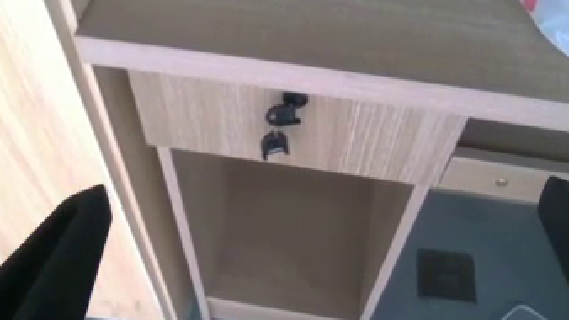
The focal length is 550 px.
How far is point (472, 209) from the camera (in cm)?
123.3
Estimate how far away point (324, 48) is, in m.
0.423
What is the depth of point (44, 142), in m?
0.534
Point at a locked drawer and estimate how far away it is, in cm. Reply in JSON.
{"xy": [362, 138], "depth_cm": 49.3}
